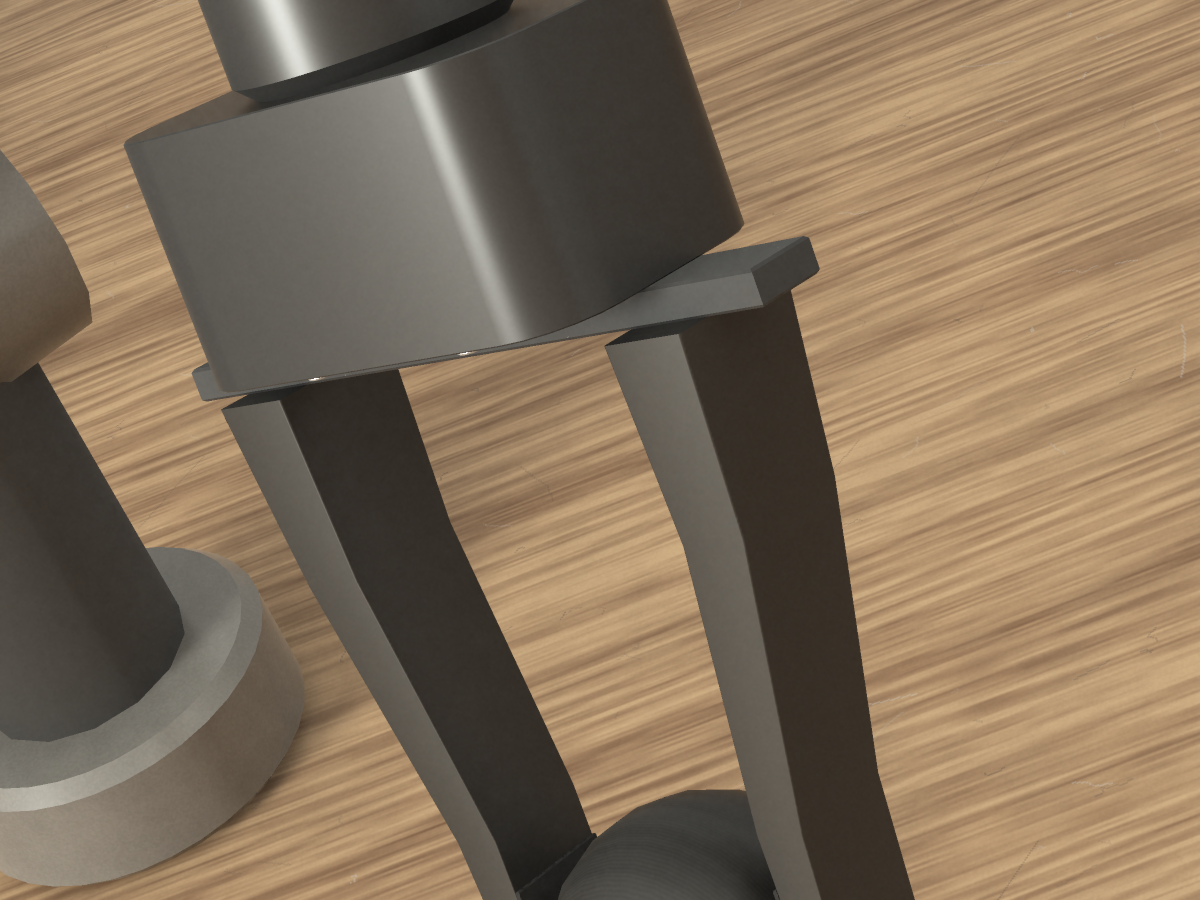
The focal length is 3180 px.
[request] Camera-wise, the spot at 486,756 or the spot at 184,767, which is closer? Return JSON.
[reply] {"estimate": "spot at 486,756"}
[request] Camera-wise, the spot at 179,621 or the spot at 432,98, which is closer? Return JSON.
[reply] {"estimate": "spot at 432,98"}
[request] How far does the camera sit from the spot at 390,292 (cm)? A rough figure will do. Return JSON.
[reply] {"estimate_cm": 48}
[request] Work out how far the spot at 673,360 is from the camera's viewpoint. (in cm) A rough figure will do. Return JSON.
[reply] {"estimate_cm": 47}
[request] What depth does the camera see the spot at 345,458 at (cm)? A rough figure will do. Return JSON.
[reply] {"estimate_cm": 53}
